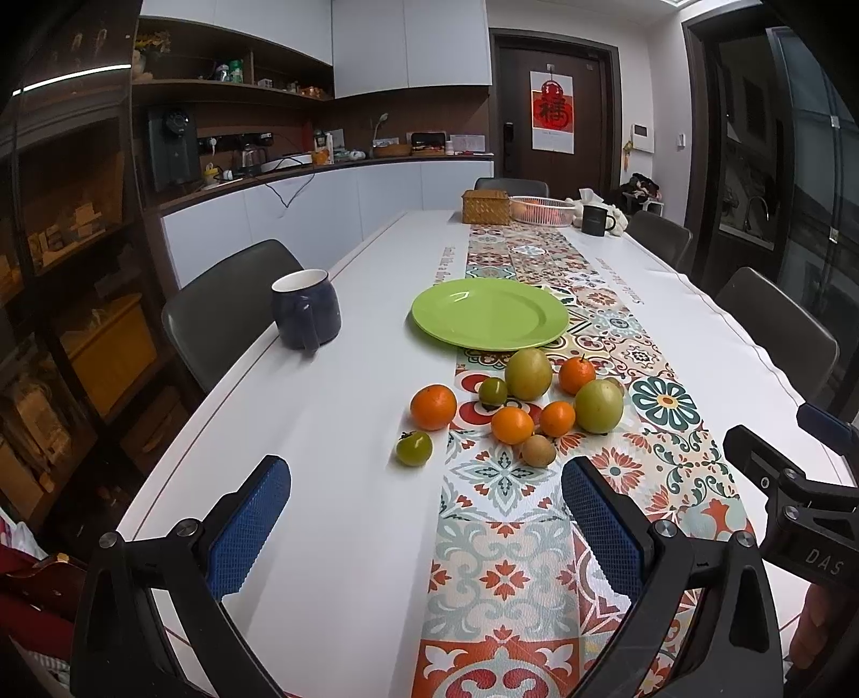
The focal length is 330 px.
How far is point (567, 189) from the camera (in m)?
2.172
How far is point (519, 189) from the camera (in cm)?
137.1
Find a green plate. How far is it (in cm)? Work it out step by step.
Location: (472, 313)
Opposite edges: (411, 309), (568, 320)
Apparent span = √((568 − 411)² + (320 − 309)²) = 157 px
Actual span ≈ 21.8 cm
Depth = focal length × actual span / apparent span = 330 × 21.8 / 157 = 45.8 cm
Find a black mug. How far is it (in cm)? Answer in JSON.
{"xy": [595, 216], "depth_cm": 91.2}
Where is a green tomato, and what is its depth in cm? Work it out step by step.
Location: (416, 446)
Opposite edges: (395, 448), (432, 448)
Apparent span = 432 − 395 = 37 px
Actual span ≈ 2.9 cm
Depth = focal length × actual span / apparent span = 330 × 2.9 / 37 = 25.9 cm
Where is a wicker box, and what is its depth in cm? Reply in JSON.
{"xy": [484, 206], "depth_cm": 98.7}
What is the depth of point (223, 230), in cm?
88.9
